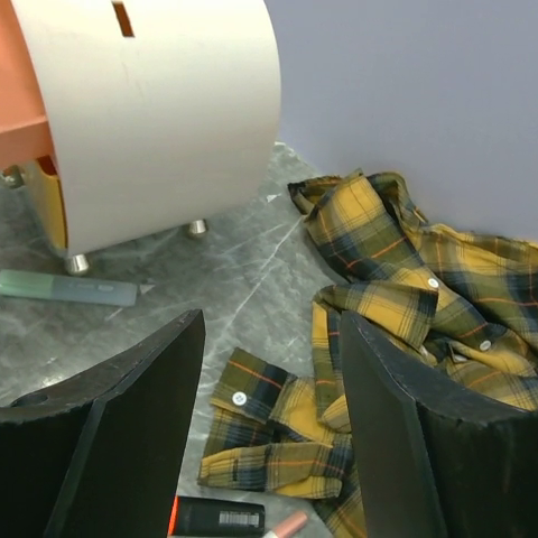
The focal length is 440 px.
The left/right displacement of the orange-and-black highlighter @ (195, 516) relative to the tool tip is 64mm to the left.
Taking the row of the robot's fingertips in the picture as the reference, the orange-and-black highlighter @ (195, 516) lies below it.
